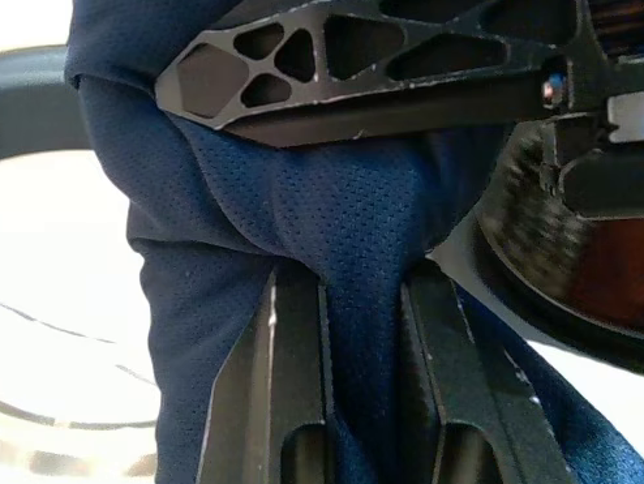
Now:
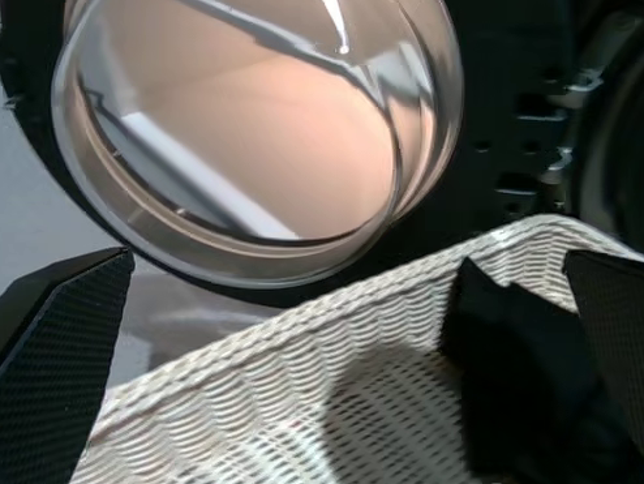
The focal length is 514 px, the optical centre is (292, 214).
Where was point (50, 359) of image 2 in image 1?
on the gripper
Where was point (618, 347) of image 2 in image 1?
on the gripper
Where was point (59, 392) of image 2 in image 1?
on the gripper
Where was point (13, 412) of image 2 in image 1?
on the gripper
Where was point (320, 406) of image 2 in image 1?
out of view
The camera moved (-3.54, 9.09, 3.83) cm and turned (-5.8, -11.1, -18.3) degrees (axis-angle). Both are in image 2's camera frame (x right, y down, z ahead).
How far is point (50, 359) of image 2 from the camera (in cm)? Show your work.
In image 1: it moves with the camera, so can't triangulate
Depth ≈ 7.7 cm
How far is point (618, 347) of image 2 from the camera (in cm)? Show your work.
In image 1: it moves with the camera, so can't triangulate
Depth ≈ 9.0 cm
